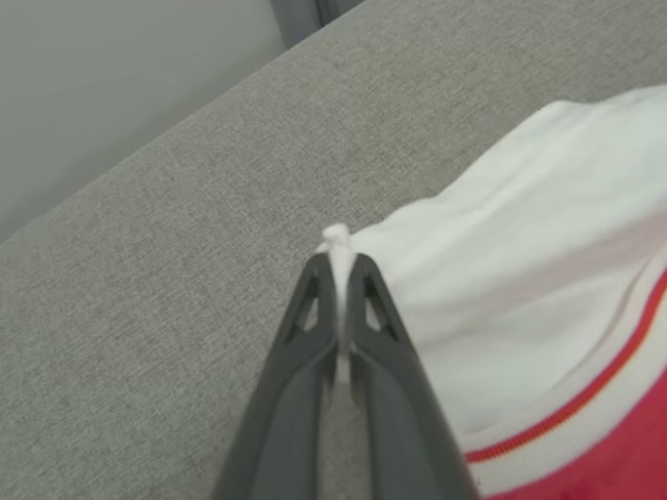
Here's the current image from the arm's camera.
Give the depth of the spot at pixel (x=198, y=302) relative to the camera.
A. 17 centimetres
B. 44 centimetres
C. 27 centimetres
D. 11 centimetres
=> A. 17 centimetres
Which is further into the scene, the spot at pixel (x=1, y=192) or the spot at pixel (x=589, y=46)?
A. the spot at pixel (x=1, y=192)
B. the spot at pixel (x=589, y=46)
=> A. the spot at pixel (x=1, y=192)
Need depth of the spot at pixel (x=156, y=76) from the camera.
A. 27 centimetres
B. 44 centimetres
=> B. 44 centimetres
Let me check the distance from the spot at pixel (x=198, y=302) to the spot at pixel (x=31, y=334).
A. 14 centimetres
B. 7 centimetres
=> B. 7 centimetres
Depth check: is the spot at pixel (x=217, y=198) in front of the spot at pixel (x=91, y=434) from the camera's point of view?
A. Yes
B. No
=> B. No
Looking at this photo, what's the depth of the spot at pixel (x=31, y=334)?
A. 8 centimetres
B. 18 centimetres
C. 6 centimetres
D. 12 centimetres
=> B. 18 centimetres
